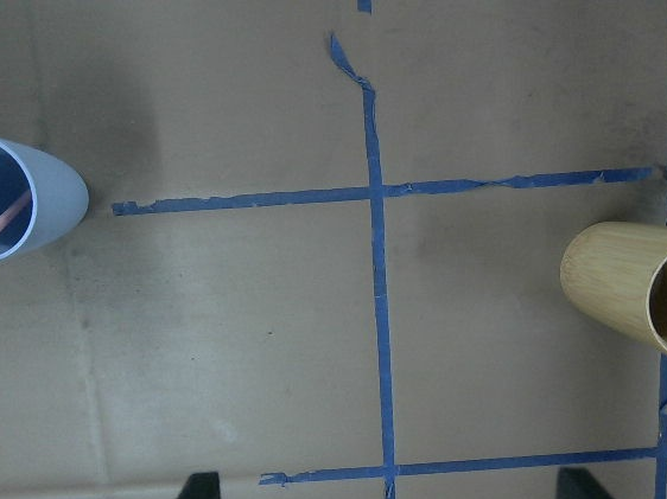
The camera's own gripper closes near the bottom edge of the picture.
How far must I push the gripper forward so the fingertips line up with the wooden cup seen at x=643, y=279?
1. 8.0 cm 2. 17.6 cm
2

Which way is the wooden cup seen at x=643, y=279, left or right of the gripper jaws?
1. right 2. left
1

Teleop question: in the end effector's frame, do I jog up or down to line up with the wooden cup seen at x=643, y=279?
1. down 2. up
2

